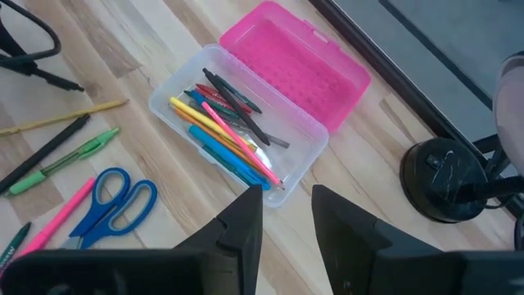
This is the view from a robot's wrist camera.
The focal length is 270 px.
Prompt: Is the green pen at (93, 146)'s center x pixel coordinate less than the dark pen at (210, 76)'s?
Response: yes

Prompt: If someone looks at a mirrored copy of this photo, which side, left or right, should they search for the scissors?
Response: right

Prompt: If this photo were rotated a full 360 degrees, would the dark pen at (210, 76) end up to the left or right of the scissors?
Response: right

